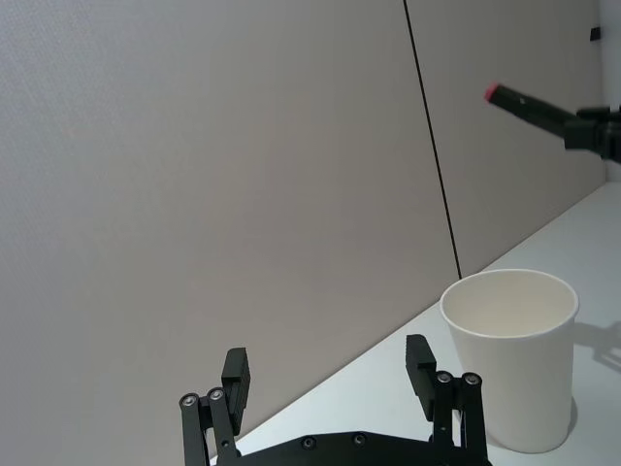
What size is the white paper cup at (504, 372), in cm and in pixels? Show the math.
Real size ≈ 12.8 cm
Opposite edges: (500, 442), (511, 269)
Size in the image = √((511 − 500)² + (442 − 269)²) = 173 px
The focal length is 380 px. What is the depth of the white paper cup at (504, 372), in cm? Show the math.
Distance = focal length × real size ÷ size in the image = 380 × 12.8 ÷ 173 = 28.1 cm
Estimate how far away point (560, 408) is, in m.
0.265
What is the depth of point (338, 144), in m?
0.390
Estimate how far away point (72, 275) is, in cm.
28.3
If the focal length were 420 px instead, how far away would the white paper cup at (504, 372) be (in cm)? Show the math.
Distance = focal length × real size ÷ size in the image = 420 × 12.8 ÷ 173 = 31.1 cm
